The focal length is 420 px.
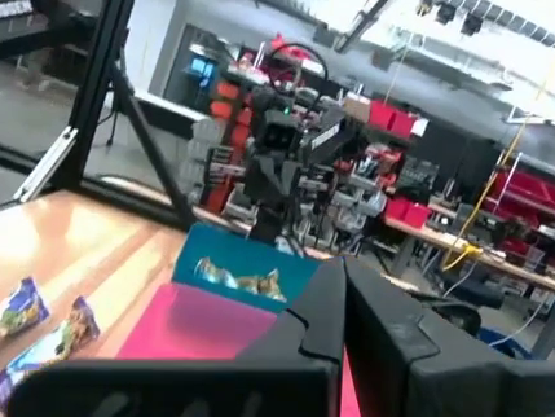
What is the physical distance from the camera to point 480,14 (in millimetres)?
3688

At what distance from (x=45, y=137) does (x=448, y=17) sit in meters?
3.692

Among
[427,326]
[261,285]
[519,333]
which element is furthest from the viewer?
[519,333]

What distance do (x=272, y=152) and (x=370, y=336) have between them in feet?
1.696

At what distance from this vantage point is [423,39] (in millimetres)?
4271

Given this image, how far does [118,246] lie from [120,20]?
36.0 centimetres

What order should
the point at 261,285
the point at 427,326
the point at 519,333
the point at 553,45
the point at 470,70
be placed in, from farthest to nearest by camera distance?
the point at 470,70 → the point at 553,45 → the point at 519,333 → the point at 261,285 → the point at 427,326

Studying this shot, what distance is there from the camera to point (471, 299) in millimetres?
2739

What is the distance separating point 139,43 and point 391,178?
328.3 cm

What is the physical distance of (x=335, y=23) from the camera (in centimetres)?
425.2

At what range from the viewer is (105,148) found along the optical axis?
3.661m

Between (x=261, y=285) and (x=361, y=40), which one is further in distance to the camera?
(x=361, y=40)

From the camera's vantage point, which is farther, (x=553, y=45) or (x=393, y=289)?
(x=553, y=45)

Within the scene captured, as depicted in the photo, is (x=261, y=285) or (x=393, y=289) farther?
(x=261, y=285)

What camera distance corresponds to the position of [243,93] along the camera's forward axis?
2.417 m

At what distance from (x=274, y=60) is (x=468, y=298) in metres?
2.135

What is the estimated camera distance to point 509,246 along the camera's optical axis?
2.560 m

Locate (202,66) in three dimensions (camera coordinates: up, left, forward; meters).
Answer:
(1.471, 0.771, 4.345)

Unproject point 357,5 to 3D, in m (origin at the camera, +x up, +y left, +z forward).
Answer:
(2.054, -0.817, 4.143)

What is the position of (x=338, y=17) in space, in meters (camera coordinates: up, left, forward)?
(1.974, -0.633, 4.240)

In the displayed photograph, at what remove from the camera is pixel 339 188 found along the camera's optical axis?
86.59 inches

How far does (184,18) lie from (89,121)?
415.0 centimetres

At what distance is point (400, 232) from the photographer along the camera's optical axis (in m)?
2.470
